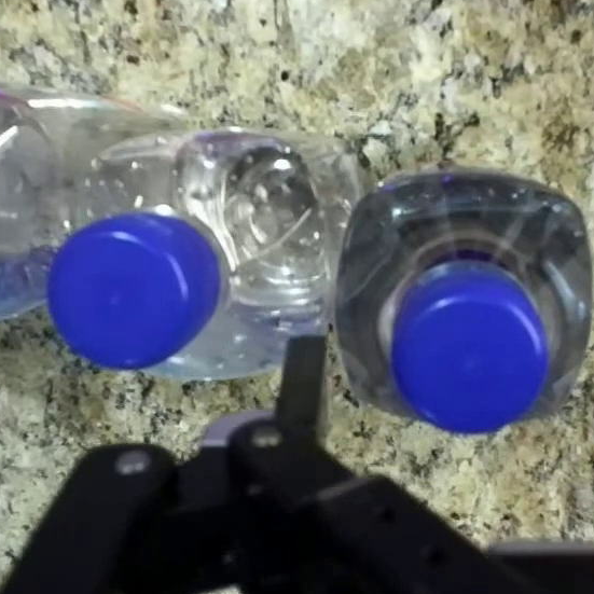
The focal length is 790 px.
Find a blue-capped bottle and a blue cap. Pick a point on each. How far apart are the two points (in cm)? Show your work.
Blue-capped bottle: pixel (192, 277), depth: about 15.3 cm
Blue cap: pixel (135, 279), depth: about 14.8 cm
Gap across the image: about 1.0 cm
Depth gap = 15.3 - 14.8 = 0.5 cm
Distance = sqrt(gap across the image^2 + depth gap^2) = sqrt(1.0^2 + 0.5^2) = 1.1 cm
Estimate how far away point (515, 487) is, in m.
0.340
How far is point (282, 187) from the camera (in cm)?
19.1
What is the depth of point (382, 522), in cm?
9.3
